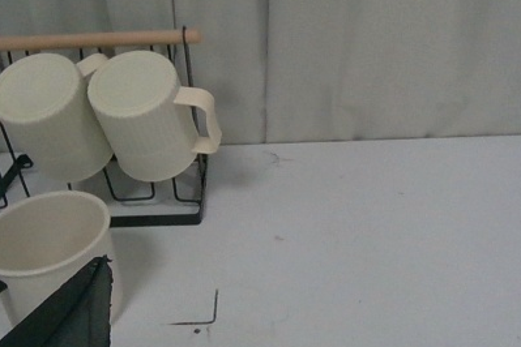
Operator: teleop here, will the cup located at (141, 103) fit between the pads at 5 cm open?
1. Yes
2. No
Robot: 2. No
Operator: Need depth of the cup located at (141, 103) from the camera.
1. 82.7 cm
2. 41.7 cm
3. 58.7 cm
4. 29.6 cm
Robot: 2. 41.7 cm
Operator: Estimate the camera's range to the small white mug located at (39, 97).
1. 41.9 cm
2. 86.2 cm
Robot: 1. 41.9 cm
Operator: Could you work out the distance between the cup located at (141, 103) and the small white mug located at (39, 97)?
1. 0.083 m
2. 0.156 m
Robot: 1. 0.083 m
